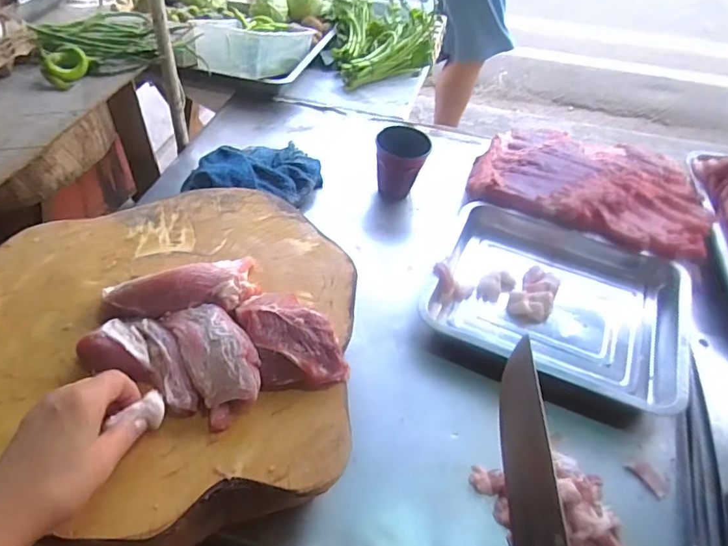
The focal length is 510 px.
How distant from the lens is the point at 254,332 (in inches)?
17.94

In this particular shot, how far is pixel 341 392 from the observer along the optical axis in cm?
46.6

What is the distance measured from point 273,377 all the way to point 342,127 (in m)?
0.61

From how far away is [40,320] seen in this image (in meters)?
0.48

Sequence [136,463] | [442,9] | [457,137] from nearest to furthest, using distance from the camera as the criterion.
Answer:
[136,463] → [457,137] → [442,9]

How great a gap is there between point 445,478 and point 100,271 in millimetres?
418

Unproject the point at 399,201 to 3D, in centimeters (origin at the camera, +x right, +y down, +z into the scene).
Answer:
(5.4, -11.2, 80.6)

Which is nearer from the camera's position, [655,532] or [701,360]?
[655,532]

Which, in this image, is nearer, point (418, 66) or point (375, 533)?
point (375, 533)

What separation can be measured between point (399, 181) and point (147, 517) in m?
0.56

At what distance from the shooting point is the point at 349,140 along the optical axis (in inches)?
36.93

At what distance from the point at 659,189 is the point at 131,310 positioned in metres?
0.76

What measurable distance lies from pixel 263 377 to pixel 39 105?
50.9cm

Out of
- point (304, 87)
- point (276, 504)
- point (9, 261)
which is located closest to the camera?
point (276, 504)

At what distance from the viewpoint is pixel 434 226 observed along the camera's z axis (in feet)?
2.68

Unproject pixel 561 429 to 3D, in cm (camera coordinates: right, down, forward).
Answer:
(21.8, 17.3, 57.9)

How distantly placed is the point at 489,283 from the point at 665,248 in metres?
0.26

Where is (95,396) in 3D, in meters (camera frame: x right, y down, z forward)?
(-0.192, 0.088, 0.360)

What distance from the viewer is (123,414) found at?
402 mm

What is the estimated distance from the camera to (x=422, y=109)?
2511 mm

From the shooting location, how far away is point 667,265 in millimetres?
714

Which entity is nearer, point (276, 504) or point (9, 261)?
point (276, 504)

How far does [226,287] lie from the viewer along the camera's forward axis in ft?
1.59
